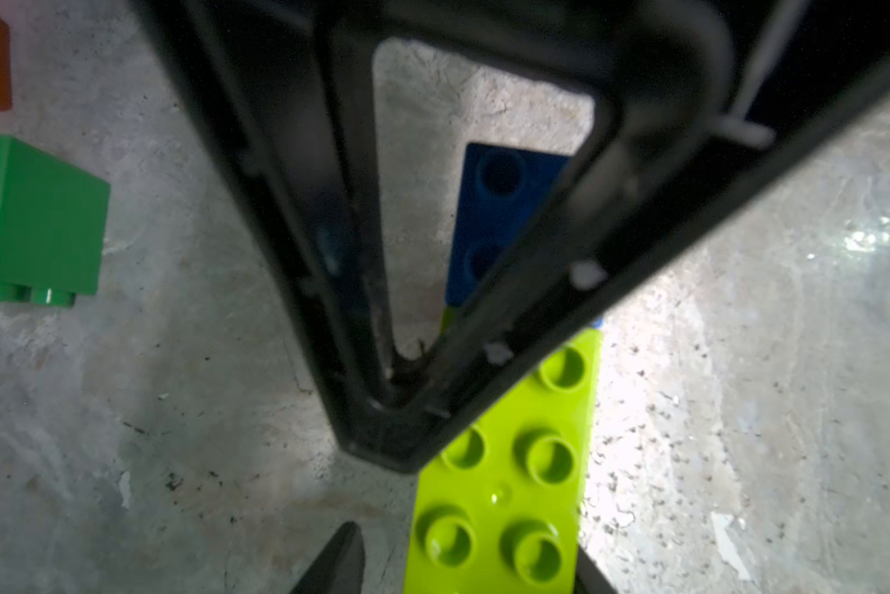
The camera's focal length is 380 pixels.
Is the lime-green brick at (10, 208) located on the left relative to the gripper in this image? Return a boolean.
True
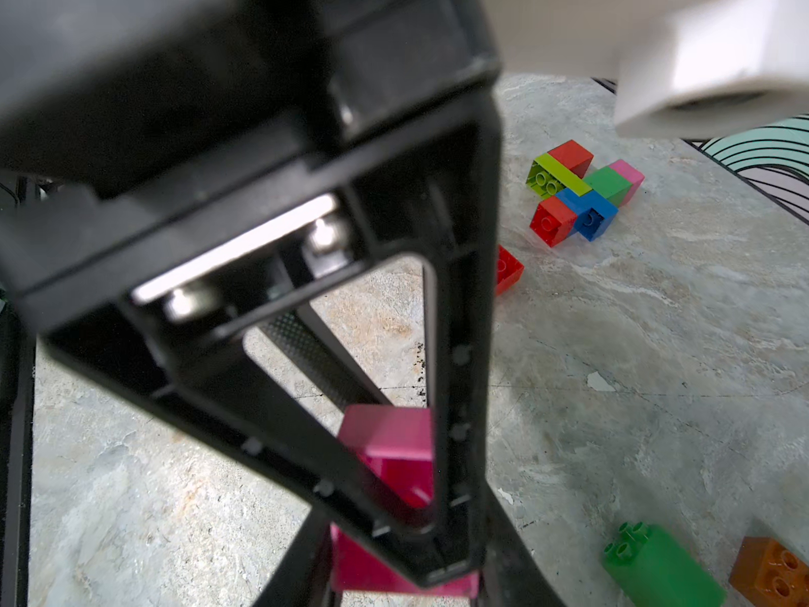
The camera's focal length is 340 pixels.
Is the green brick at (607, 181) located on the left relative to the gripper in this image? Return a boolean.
False
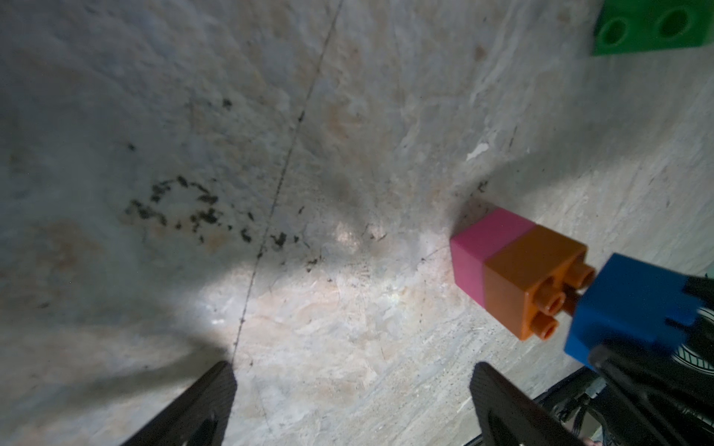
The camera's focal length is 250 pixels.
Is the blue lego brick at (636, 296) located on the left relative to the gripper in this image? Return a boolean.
False
